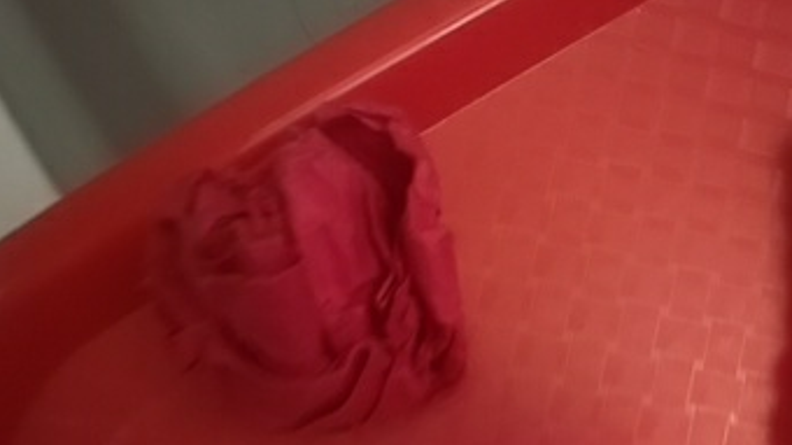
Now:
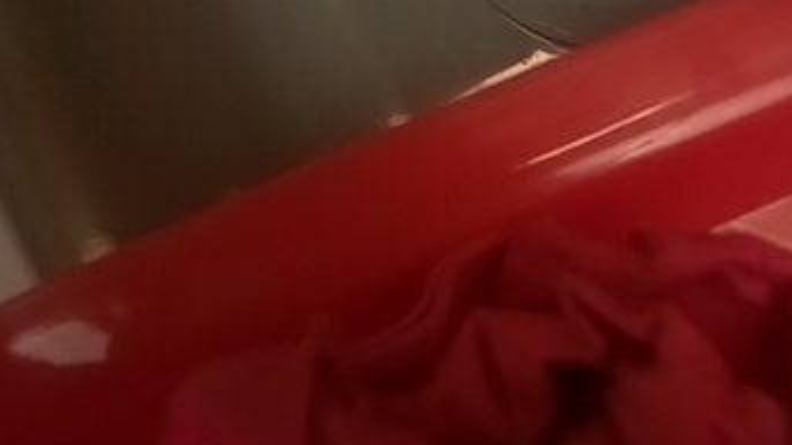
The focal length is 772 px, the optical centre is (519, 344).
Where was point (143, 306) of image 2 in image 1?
[124, 187]
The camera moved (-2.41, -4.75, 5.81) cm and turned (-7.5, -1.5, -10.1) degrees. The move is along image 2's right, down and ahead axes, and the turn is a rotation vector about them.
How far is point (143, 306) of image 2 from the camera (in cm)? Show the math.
Same point in image 1: (124, 187)
Lens distortion: too large to triangulate
Depth by eye ≈ 5.8 cm
